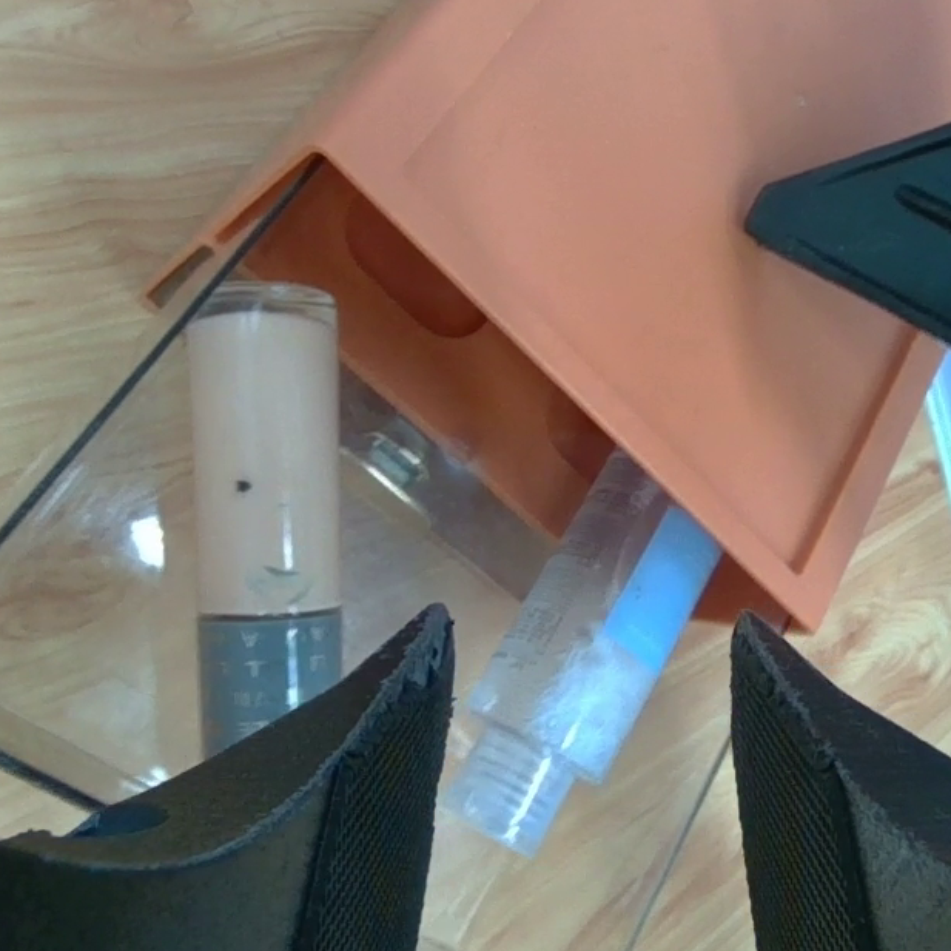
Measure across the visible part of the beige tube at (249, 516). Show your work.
Real size ≈ 2.9 cm
Endpoints: (196, 518), (337, 513)
Apparent size = √((337 − 196)² + (518 − 513)²) = 141 px
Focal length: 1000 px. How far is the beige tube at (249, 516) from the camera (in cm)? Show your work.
Depth = focal length × real size / apparent size = 1000 × 2.9 / 141 = 20.6 cm
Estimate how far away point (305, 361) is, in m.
0.21
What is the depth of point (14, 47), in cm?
27.7
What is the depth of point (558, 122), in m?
0.21
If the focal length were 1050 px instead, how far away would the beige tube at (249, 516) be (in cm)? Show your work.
Depth = focal length × real size / apparent size = 1050 × 2.9 / 141 = 21.6 cm
